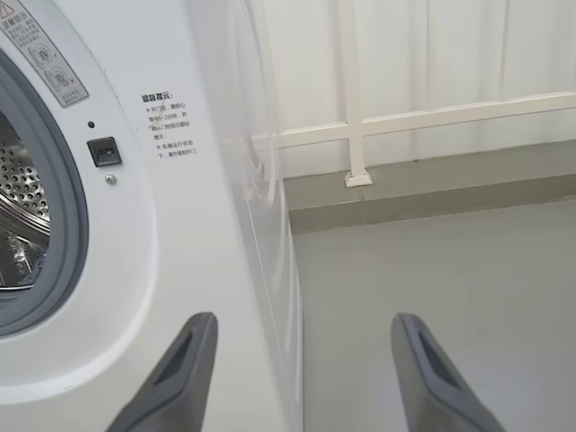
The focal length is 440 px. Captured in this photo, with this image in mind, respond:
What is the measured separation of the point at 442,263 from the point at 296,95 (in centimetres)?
51.4

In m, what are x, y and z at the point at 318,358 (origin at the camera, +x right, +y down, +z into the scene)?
(0.051, 0.236, 0.710)

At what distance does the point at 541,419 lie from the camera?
549mm

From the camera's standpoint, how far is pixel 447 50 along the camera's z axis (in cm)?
104.0

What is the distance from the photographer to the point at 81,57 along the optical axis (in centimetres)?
31.2

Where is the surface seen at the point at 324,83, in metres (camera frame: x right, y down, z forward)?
(0.087, -0.308, 1.063)

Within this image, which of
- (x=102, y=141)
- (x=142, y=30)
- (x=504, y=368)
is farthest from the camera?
(x=504, y=368)

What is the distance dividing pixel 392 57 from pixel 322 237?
448 mm

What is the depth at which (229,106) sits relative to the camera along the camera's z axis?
375 millimetres

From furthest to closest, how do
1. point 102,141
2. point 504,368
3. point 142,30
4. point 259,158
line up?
point 504,368 → point 259,158 → point 102,141 → point 142,30

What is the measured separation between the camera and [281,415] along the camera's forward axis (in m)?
0.44

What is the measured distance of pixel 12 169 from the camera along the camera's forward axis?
26.51 inches

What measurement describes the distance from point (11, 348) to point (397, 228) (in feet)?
2.73

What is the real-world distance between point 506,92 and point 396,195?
35.9cm

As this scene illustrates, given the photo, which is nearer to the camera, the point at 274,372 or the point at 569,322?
the point at 274,372

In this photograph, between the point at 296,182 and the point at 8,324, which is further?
the point at 296,182

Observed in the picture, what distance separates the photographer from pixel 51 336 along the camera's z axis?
42.8cm

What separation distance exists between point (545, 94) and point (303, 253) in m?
0.70

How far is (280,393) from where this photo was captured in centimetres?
43.6

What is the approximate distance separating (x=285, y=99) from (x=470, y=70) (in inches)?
17.35

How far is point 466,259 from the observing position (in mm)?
892

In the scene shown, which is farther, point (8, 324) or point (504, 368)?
point (504, 368)

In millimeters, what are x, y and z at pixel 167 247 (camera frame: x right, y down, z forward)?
(-97, 26, 356)
